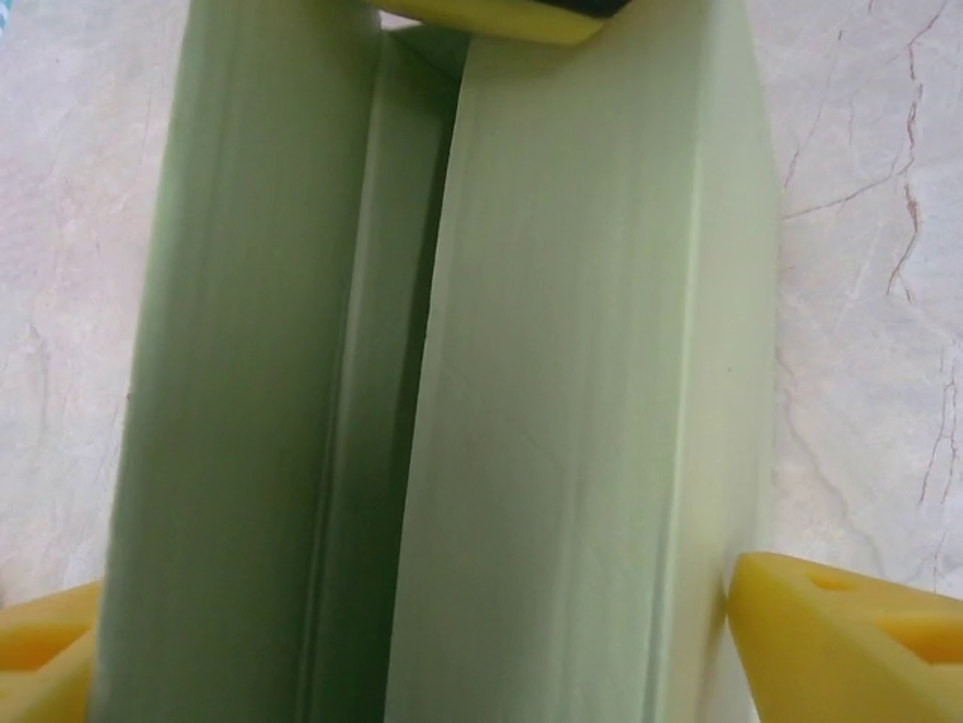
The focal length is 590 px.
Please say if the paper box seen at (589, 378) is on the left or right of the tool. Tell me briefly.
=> right
